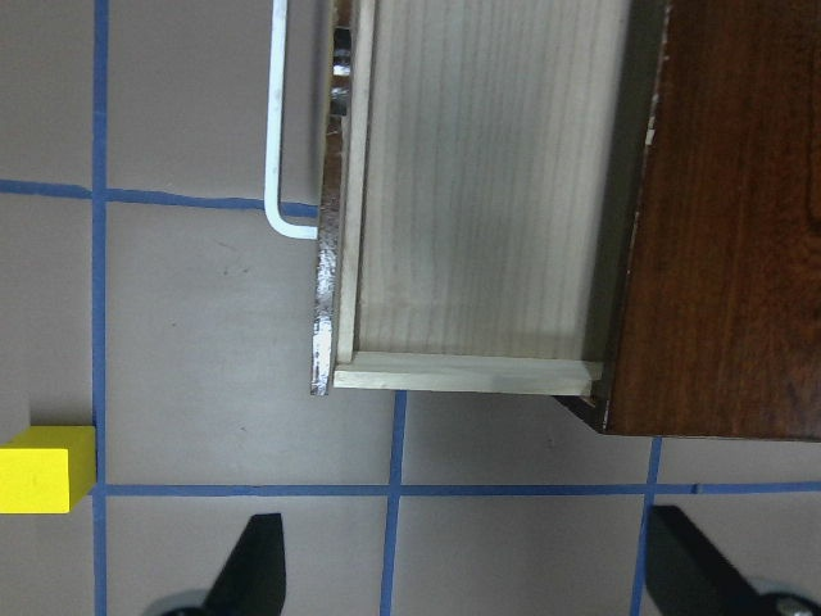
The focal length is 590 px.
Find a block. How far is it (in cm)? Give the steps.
Position in the image: (45, 469)
Edges: (48, 426), (48, 513)
Size in the image = 513 - 426 = 87 px
True size ~ 6.7 cm
Distance = focal length * true size / size in the image = 590 * 6.7 / 87 = 45.4 cm
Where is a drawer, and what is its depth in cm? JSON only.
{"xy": [475, 193], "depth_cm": 37.0}
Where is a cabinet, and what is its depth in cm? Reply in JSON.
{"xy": [731, 217], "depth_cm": 29.9}
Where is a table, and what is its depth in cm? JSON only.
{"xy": [193, 335], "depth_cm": 48.0}
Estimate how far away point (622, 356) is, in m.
0.30
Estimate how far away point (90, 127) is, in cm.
44.8
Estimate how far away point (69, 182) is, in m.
0.45
